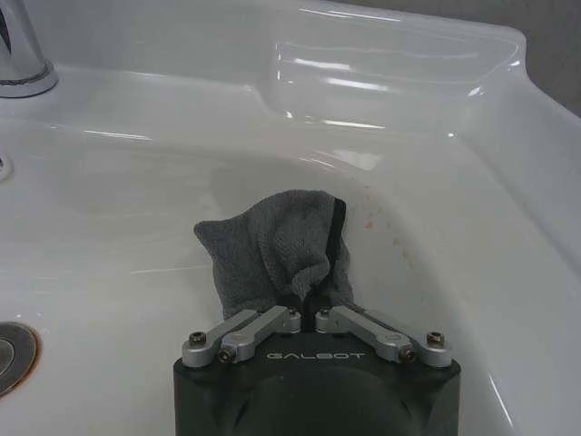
Operator: Please report the distance between the lens and the basin wall near (391, 100). (Unit: mm) Number only.
Robot: 307
Operator: Range to the spot at pixel (132, 44) (mm)? Number only.
Robot: 281
Operator: Relative to the camera, is the spot at pixel (267, 88) farther off than the spot at pixel (23, 133)?
Robot: Yes
Operator: For this image, determine the depth of the spot at pixel (174, 24). (Unit: mm) Number only.
Robot: 275
Operator: Along the viewing direction, how far away is the spot at pixel (192, 322) (mm)? Number only.
Robot: 261
Operator: The spot at pixel (417, 36) — depth (mm)? Number only.
Robot: 295
